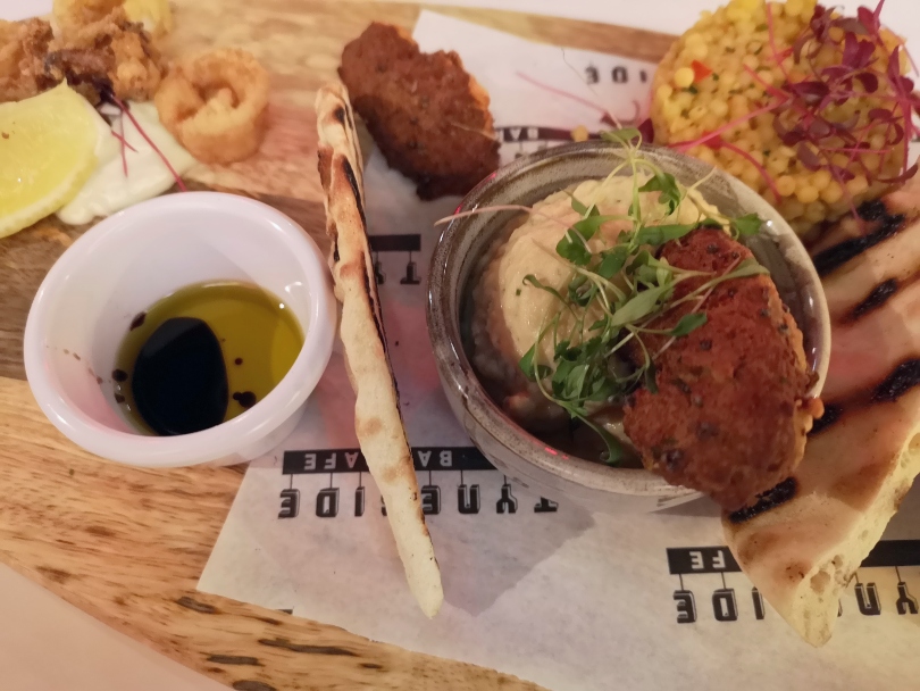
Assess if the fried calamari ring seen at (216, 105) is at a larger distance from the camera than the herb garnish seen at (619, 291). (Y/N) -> Y
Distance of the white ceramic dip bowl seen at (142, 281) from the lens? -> 23.1 cm
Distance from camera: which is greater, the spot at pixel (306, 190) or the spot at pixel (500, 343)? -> The spot at pixel (306, 190)
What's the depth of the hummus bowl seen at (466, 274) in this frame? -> 21.6 cm
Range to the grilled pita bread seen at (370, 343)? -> 19.1 cm
